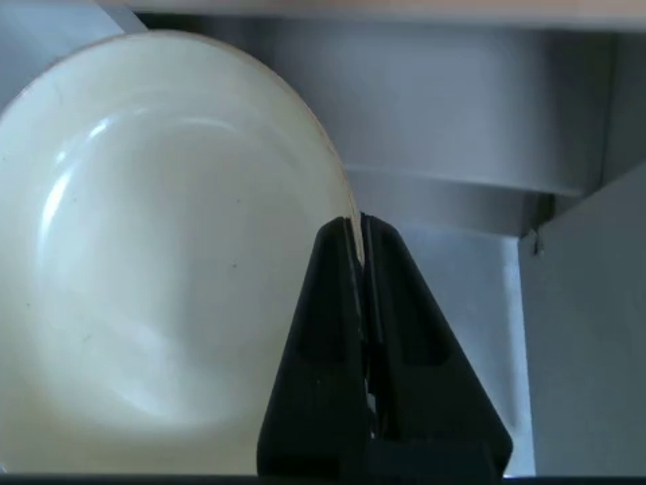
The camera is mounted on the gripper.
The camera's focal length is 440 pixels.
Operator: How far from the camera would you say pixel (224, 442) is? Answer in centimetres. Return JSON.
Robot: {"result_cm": 14.7}
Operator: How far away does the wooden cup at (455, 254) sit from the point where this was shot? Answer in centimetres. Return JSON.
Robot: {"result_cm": null}
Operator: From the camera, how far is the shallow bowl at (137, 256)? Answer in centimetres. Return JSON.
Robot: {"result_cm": 16.1}
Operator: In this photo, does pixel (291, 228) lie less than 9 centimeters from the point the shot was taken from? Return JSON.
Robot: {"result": false}
